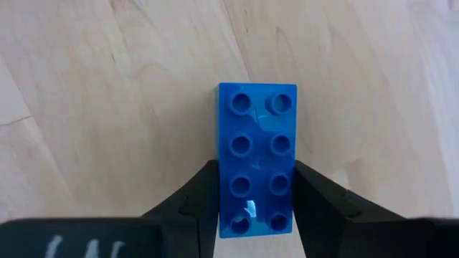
Estimate the physical length of the small blue studded plastic brick from the picture. Give it in cm. Format: JSON
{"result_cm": 6.4}
What's the actual width across the small blue studded plastic brick? Give it in cm. Format: JSON
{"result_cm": 3.2}
camera to the small blue studded plastic brick distance pls
Give it in cm. Format: JSON
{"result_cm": 9.5}
